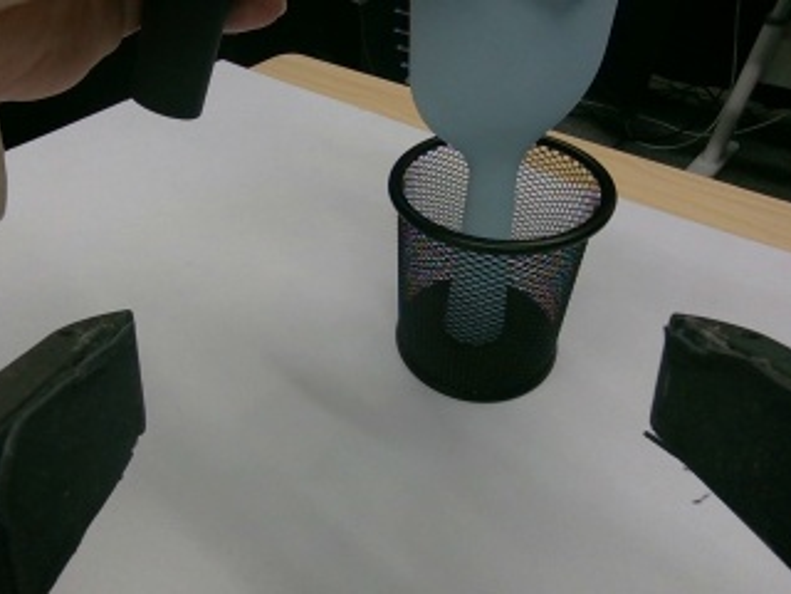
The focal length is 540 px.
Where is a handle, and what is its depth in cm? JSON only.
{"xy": [189, 50], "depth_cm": 17.7}
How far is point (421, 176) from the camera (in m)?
0.245
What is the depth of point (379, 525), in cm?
21.9
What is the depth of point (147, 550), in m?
0.217
